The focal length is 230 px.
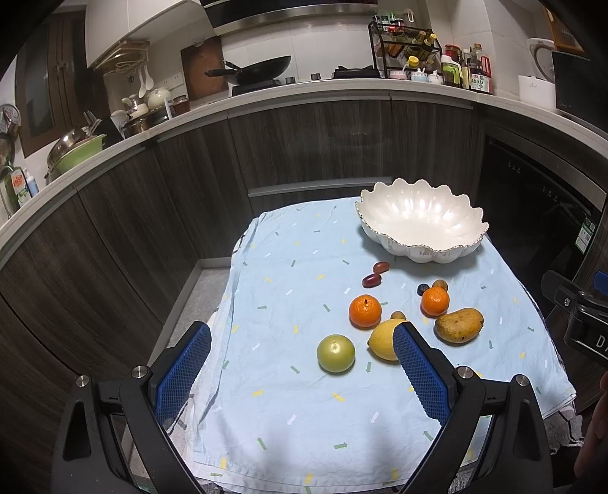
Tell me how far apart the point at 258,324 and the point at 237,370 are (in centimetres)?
8.1

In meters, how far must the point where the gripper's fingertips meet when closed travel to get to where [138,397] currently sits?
0.096

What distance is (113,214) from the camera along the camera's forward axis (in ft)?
1.980

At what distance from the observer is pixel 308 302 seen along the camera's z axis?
369 millimetres

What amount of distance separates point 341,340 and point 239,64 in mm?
1434

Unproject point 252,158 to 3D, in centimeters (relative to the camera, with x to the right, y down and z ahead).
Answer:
(-18.8, -38.4, 82.5)

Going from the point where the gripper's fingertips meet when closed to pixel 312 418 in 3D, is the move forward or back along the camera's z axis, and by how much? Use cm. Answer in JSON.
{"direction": "forward", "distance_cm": 9.6}

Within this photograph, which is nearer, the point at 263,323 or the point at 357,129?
the point at 263,323

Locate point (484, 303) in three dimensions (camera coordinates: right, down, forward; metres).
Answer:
(0.304, 0.074, 0.296)

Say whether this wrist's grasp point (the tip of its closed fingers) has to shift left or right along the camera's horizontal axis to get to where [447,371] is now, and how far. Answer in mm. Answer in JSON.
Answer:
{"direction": "right", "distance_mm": 53}

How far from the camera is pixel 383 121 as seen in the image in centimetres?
69.1

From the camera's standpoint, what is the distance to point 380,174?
2.728ft

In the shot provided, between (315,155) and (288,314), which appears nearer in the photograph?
(288,314)

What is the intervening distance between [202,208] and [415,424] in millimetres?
1060

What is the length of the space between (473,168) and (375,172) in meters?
0.452

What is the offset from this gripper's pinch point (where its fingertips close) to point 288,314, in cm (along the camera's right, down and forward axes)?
(-1.9, 5.1, 22.5)

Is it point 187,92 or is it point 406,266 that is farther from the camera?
point 187,92

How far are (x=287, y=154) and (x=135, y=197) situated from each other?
0.613 m

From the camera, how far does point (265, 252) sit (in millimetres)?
480

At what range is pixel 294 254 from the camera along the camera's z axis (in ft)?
1.529

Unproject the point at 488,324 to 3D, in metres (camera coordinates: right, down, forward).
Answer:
(0.290, 0.102, 0.267)

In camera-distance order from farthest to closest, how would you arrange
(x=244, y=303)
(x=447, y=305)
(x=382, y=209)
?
(x=382, y=209)
(x=244, y=303)
(x=447, y=305)

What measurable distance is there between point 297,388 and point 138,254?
31.59 inches

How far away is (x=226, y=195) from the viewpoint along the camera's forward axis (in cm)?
93.5

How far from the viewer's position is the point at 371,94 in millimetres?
632

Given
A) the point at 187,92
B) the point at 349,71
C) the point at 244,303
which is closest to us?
the point at 244,303

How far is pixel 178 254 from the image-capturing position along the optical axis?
1.001m
